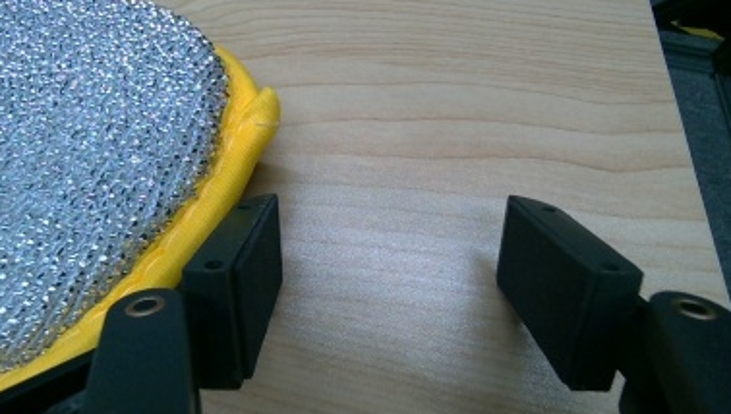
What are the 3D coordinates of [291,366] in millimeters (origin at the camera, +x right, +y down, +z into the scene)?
(-18, 38, 99)

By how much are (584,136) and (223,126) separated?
0.109 m

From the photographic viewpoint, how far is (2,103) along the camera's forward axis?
100mm

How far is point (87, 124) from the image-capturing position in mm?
98

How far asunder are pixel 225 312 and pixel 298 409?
0.044 meters

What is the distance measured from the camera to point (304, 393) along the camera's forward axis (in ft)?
0.318

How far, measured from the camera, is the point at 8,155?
9.4cm

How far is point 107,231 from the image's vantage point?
0.085 m

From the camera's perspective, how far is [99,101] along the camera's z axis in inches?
3.97

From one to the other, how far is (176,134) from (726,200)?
3.838 ft

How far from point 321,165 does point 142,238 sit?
0.056 metres

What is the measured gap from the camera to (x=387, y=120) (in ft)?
0.444

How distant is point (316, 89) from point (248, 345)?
0.095 m

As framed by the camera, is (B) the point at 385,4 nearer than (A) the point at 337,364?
No

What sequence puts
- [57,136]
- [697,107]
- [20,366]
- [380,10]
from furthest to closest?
[697,107] > [380,10] > [57,136] > [20,366]

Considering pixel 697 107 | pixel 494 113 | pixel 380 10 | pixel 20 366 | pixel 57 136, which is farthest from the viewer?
pixel 697 107

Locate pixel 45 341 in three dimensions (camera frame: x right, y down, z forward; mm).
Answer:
(-55, 23, 71)

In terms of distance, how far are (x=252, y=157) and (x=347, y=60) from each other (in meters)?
0.067

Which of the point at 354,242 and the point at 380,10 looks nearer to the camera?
the point at 354,242

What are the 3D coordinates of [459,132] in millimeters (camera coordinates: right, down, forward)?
(30, -23, 134)

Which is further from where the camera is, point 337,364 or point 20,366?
point 337,364

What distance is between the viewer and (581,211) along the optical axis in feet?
0.395

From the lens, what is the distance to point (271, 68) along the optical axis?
0.145 m
